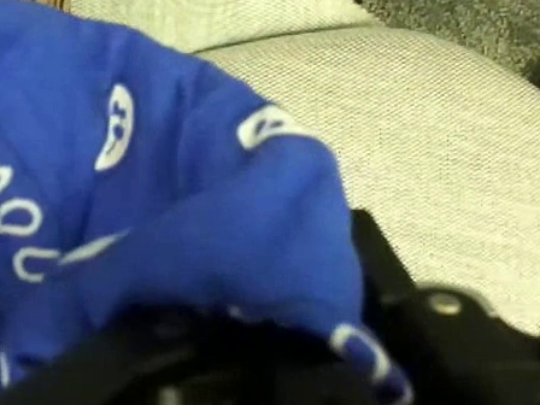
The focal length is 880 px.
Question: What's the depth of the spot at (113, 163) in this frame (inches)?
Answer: 5.4 in.

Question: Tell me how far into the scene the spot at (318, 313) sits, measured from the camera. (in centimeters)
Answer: 11.4 cm.

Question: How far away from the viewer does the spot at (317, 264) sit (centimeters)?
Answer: 11.6 cm.

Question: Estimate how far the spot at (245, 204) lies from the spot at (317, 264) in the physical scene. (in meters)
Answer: 0.012 m.

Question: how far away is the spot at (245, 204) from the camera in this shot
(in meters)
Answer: 0.117 m.

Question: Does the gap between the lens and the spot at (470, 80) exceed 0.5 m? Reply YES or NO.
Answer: YES.

